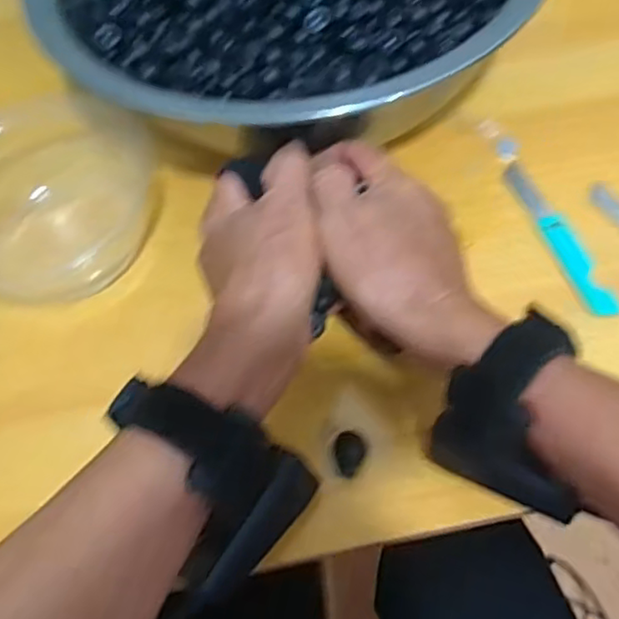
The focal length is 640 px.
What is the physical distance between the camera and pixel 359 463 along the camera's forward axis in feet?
1.058

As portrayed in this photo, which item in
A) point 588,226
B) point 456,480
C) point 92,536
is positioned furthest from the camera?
point 588,226

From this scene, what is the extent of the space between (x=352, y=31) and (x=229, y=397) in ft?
0.931

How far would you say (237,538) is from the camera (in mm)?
287

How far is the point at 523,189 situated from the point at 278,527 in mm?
247

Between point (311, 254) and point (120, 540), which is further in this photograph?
point (311, 254)

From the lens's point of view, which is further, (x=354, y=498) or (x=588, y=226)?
(x=588, y=226)

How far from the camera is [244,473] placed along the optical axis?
0.289m

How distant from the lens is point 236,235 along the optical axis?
30.0 centimetres

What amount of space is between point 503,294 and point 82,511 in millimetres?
244

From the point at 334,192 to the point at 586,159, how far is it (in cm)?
20.1

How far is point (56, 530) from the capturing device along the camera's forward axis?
0.226 meters

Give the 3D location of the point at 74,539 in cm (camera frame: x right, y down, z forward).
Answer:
(-7.6, 7.4, 22.2)

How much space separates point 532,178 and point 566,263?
0.222 feet

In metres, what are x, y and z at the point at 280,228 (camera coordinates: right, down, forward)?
(-0.013, -0.038, 0.297)

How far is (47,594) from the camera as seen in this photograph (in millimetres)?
208

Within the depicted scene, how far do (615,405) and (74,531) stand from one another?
187 millimetres

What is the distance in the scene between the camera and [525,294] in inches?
14.22

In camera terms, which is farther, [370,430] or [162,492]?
[370,430]

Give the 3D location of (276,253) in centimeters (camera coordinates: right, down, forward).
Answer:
(-1.5, -2.6, 28.9)

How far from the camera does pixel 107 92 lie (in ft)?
1.150

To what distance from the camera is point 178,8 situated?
0.424 meters

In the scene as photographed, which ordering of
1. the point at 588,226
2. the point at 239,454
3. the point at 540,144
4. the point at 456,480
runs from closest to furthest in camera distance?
1. the point at 239,454
2. the point at 456,480
3. the point at 588,226
4. the point at 540,144
